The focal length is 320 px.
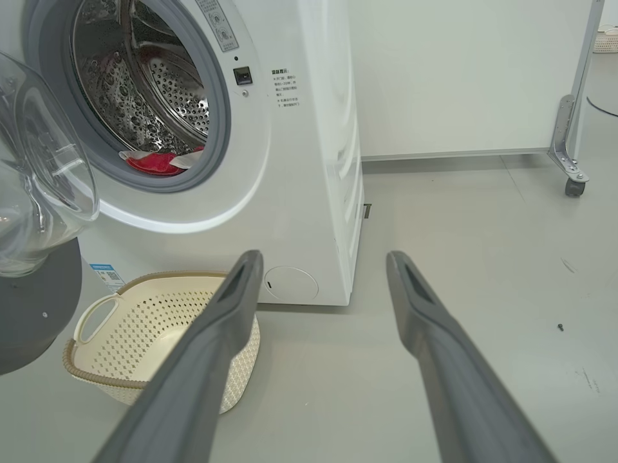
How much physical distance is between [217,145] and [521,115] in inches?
34.71

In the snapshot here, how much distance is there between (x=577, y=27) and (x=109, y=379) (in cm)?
122.6

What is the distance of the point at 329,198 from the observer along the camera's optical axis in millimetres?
491

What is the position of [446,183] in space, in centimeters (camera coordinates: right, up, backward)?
(44.6, 15.6, -103.3)

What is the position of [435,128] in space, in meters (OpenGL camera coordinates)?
(0.385, 0.315, -0.982)

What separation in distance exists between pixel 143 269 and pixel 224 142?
1.188 ft

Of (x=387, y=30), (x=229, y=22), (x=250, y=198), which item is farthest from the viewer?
(x=387, y=30)

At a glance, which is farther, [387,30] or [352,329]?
[387,30]

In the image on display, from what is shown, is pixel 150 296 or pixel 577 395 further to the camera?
pixel 150 296

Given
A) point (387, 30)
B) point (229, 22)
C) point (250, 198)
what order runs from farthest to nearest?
point (387, 30), point (250, 198), point (229, 22)

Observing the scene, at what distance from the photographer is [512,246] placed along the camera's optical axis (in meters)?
0.74

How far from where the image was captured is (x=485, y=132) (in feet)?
3.15

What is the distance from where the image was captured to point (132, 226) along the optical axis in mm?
603

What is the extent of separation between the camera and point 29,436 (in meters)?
0.53

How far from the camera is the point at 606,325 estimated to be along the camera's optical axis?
1.735ft

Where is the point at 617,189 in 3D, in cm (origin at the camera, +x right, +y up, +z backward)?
(86.0, 11.9, -85.2)

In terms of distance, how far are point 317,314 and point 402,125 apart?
66.1 cm

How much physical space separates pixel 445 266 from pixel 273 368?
44.7 centimetres

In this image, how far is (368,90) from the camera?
0.95 metres

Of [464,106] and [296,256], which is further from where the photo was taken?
[464,106]

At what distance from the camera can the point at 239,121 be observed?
0.47 m

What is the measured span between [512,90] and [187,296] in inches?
39.08

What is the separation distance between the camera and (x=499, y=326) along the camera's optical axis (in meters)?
0.57
